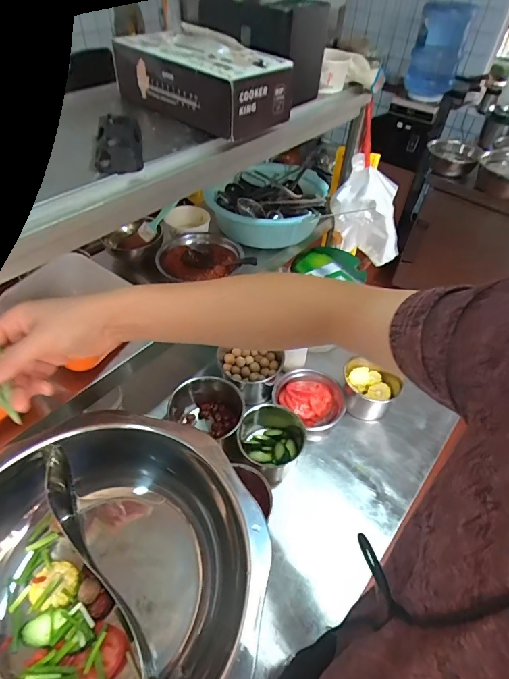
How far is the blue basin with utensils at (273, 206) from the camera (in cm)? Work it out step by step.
Endpoints: (205, 201), (328, 201)
Physical size ≈ 26.7 cm
Size in pixels = 328 − 205 = 123 px
Focal length ≈ 390 px
Distance = focal length × physical size / size in pixels = 390 × 26.7 / 123 = 84.7 cm
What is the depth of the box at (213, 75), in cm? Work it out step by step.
Endpoints: (112, 42), (289, 113)
Physical size ≈ 27.0 cm
Size in pixels = √((289 − 112)² + (113 − 42)²) = 191 px
Distance = focal length × physical size / size in pixels = 390 × 27.0 / 191 = 55.1 cm
